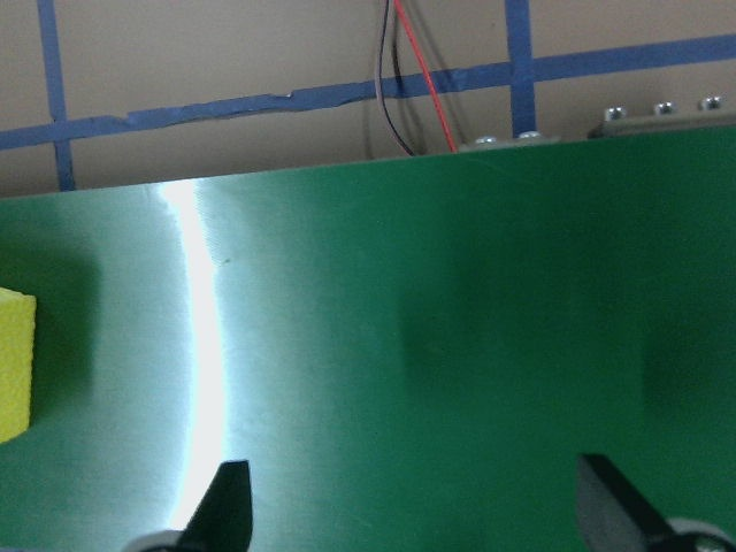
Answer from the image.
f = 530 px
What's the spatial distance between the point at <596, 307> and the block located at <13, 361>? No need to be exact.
Roughly 22 centimetres.
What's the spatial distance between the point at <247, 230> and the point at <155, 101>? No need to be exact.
Roughly 12 centimetres.
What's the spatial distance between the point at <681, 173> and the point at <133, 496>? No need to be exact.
Roughly 23 centimetres.
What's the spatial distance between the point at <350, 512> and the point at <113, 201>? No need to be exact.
Roughly 15 centimetres.
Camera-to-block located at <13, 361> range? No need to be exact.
Roughly 21 centimetres.
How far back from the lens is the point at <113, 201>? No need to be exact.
Roughly 21 centimetres.
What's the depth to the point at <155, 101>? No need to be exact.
Roughly 27 centimetres.
